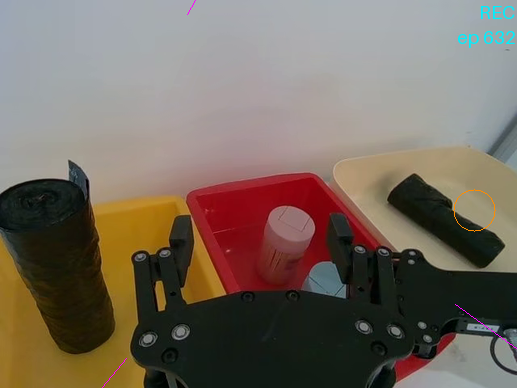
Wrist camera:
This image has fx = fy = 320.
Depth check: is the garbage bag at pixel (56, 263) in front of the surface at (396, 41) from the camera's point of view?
yes
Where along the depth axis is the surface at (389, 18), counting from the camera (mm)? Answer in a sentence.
The depth is 391 millimetres.
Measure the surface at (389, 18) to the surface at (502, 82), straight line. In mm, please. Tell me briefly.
Approximately 349 millimetres.
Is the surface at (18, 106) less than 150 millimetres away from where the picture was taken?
no
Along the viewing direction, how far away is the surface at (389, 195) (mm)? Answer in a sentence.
I'd estimate 508 millimetres.
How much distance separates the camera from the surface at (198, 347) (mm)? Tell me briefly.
Roughly 100 millimetres.
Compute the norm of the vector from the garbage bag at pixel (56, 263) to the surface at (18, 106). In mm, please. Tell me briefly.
About 158 millimetres, straight-line.
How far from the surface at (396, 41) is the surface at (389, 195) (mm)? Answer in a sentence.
That's roughly 226 millimetres.
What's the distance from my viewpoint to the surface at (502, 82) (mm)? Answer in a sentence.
It's about 585 millimetres away.
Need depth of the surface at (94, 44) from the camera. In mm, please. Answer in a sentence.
The depth is 262 millimetres.
